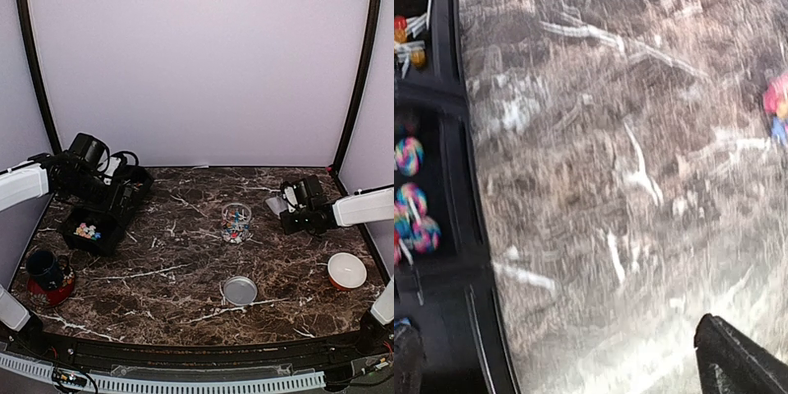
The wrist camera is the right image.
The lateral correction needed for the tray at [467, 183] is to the left.
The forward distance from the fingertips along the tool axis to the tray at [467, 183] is 0.14 metres.
